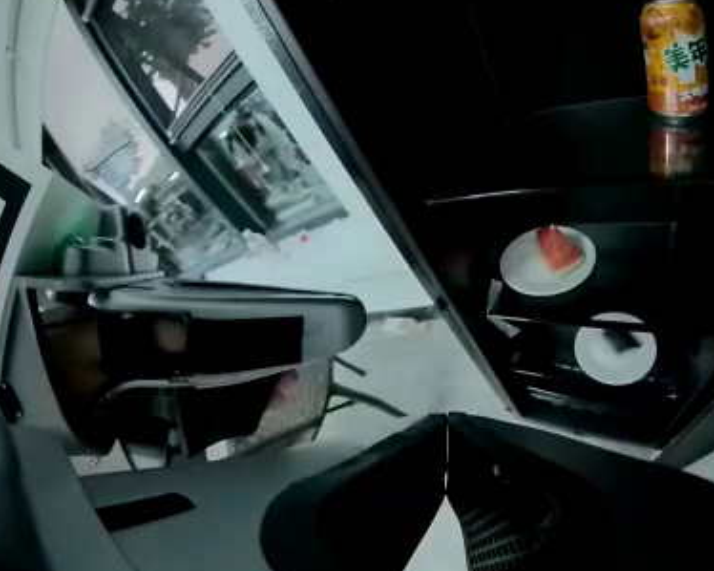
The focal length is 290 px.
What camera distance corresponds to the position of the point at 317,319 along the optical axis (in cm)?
11.9

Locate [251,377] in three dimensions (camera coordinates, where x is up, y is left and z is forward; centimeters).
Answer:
(-3.3, 4.0, 10.7)

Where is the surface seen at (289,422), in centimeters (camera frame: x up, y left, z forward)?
(-24.5, 13.0, 51.6)

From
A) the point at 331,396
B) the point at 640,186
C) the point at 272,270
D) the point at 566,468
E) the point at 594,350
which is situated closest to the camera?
the point at 566,468

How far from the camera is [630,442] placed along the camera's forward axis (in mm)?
394

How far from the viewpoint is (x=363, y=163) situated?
0.238 m

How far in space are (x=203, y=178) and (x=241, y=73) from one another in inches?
24.35

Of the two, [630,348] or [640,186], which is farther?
[630,348]

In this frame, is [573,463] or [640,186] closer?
[573,463]

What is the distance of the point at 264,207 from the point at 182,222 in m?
0.876

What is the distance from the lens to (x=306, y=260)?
116.3 cm

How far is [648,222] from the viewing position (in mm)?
296

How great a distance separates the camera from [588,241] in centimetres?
32.7

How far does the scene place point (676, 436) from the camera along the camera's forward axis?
0.810 ft

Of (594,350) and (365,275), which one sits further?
(365,275)

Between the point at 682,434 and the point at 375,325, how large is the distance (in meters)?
1.057

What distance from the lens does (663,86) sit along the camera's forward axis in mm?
127

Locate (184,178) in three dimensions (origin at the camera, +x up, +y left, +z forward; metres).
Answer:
(0.486, 0.841, 1.325)

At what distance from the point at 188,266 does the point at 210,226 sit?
0.874m

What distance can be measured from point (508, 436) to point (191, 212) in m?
2.099

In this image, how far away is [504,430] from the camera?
0.265 ft

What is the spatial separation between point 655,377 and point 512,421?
0.399 metres

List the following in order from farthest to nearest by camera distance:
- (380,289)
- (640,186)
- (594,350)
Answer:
(380,289), (594,350), (640,186)
